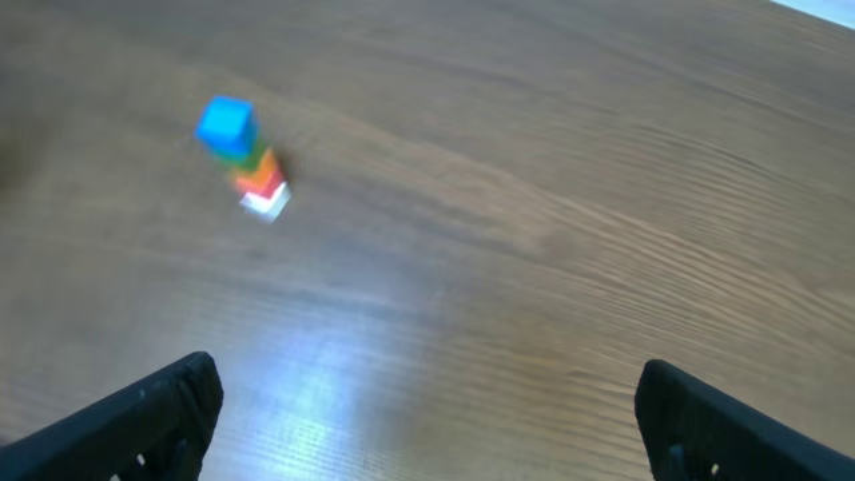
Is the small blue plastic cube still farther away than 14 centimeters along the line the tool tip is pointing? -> yes
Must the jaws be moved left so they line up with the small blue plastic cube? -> yes
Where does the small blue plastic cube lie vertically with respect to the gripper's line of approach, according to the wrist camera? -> up: 0.4 centimeters
